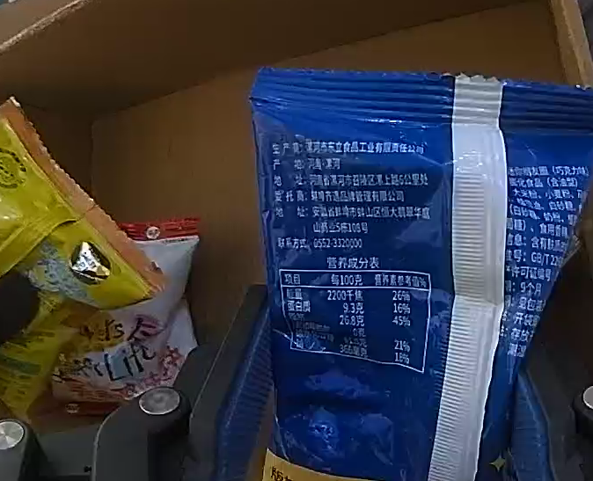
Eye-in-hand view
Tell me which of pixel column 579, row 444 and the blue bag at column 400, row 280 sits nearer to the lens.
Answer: pixel column 579, row 444
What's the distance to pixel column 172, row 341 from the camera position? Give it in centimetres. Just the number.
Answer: 25.9
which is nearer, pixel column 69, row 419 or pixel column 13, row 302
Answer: pixel column 13, row 302
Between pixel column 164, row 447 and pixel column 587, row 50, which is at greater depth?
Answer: pixel column 587, row 50
